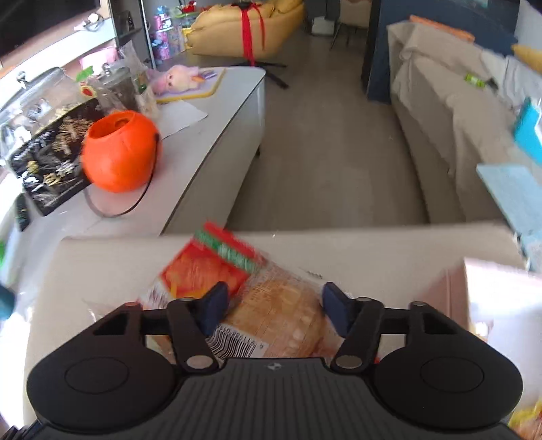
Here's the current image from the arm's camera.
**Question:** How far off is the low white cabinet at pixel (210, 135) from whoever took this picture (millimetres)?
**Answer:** 499 millimetres

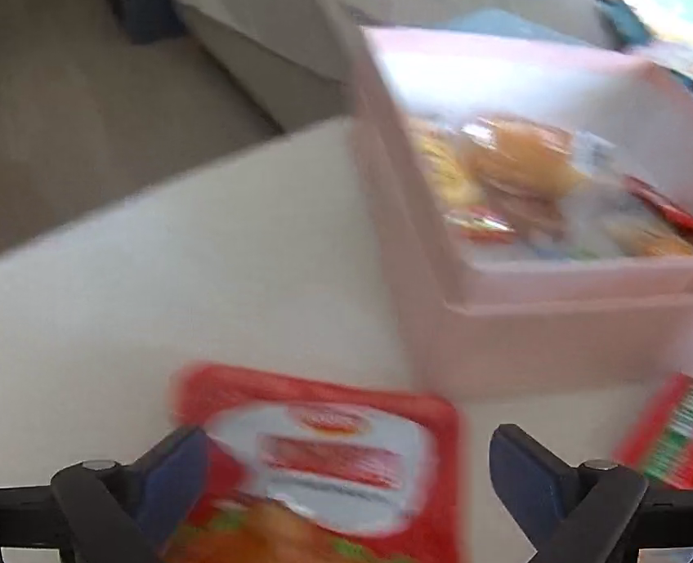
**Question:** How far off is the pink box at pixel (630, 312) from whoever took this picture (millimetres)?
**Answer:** 201 millimetres

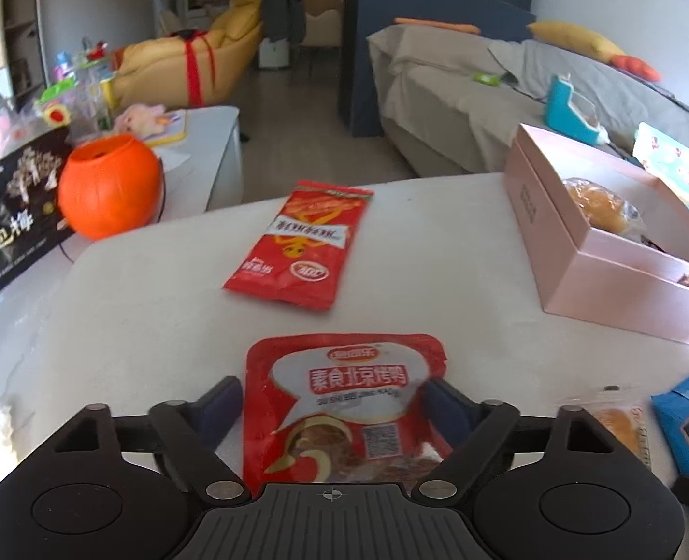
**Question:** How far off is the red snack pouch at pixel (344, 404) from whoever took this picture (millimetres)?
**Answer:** 124 millimetres

